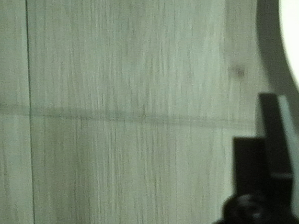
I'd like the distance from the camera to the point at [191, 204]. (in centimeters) 41.6 centimeters.
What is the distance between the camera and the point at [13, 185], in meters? 0.475 meters.
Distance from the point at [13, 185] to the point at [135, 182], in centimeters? 11.6 centimeters.
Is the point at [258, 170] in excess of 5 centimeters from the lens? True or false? True.
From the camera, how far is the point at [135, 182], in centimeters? 43.2 centimeters.
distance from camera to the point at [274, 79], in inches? 14.9 inches.
